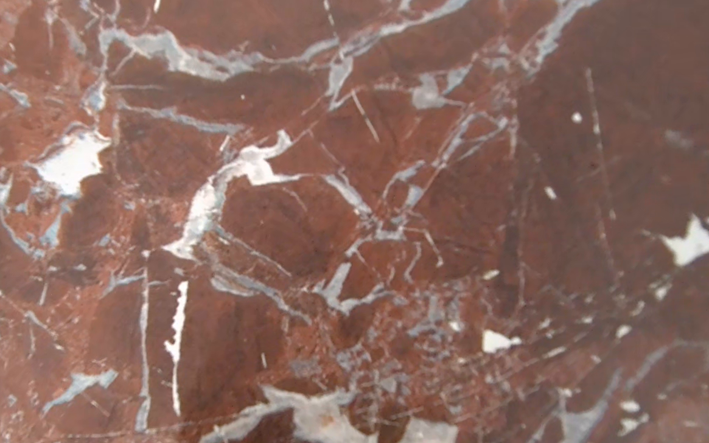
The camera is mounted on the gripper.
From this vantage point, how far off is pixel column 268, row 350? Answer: about 10.1 cm
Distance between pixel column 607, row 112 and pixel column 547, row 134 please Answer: about 1.5 cm
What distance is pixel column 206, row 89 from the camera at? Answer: about 10.8 cm
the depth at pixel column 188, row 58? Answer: about 10.8 cm
